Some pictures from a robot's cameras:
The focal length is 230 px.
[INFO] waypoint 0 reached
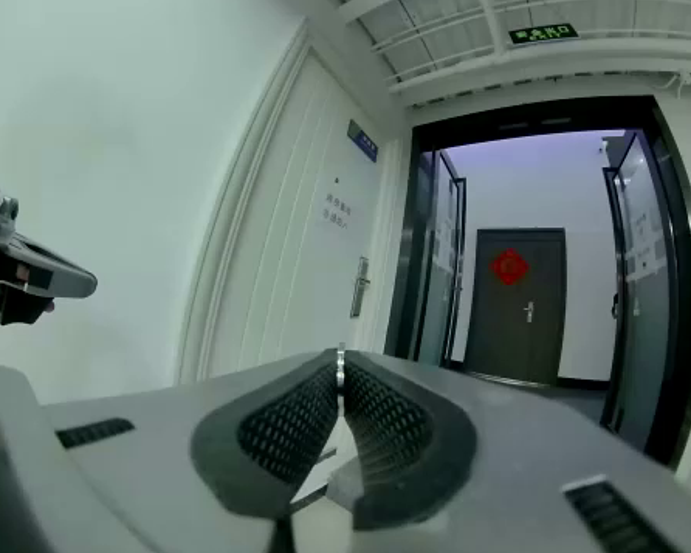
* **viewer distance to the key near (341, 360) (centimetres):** 10.7
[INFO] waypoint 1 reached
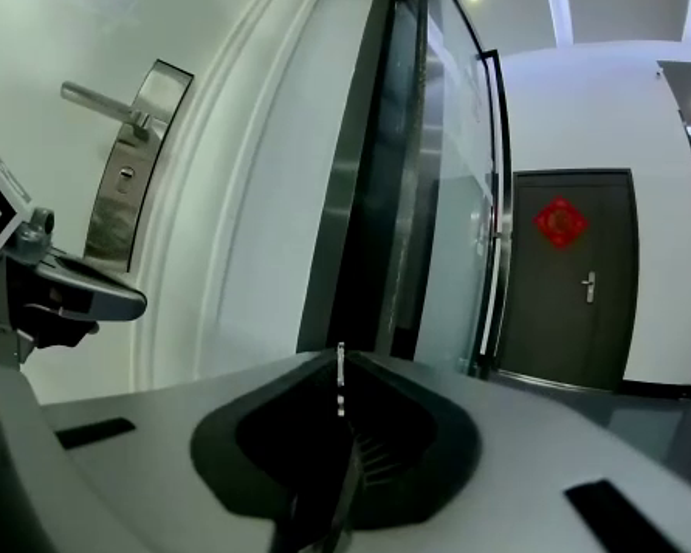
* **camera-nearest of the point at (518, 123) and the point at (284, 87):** point at (284, 87)
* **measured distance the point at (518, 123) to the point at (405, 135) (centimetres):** 308.6
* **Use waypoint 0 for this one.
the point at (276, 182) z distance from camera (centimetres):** 78.9
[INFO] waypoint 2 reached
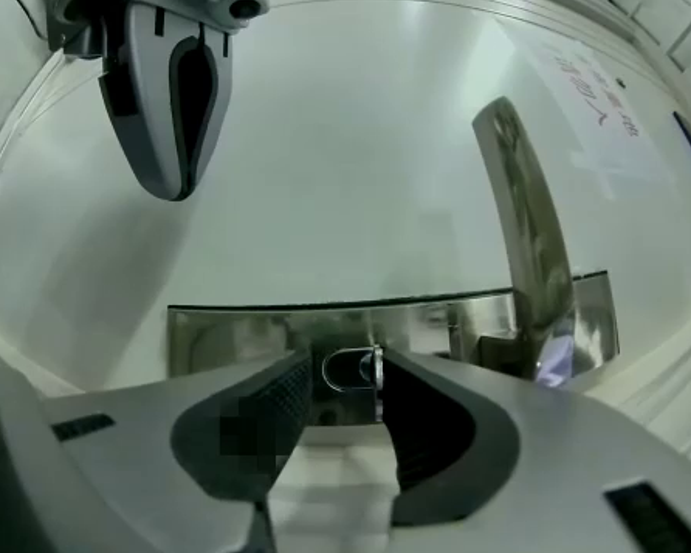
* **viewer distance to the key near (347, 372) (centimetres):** 13.4
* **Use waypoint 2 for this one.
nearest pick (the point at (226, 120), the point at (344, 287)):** point at (344, 287)
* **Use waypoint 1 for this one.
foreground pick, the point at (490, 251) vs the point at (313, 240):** point at (313, 240)
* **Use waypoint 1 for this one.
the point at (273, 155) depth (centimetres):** 36.2
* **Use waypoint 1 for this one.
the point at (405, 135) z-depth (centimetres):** 38.7
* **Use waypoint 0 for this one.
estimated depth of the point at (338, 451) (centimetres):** 122.9
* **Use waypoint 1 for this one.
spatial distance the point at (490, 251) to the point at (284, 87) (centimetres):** 96.4
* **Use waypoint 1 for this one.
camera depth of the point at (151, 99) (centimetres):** 22.2
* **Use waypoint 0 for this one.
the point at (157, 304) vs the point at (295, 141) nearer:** point at (157, 304)
